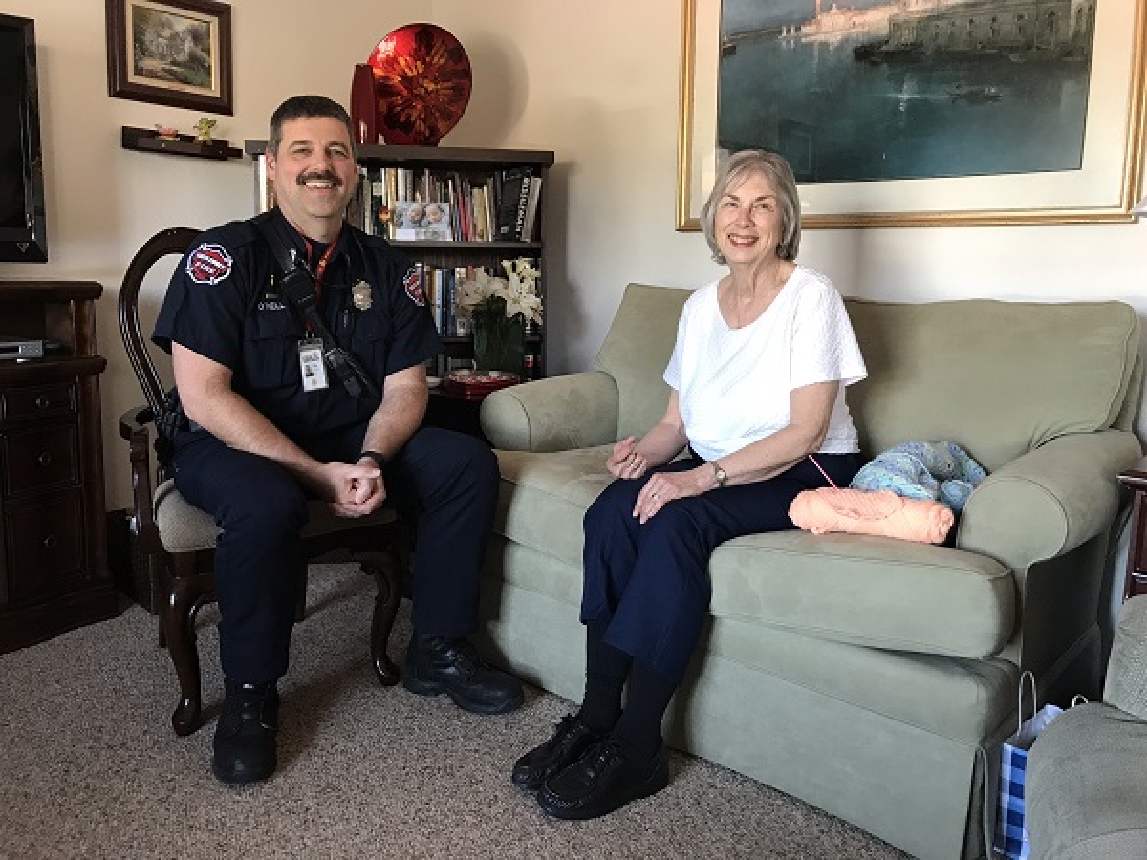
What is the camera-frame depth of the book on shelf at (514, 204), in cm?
314.6
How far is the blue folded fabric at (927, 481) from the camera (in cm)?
183.6
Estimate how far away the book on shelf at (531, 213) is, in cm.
313.3
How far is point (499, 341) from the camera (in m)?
3.020
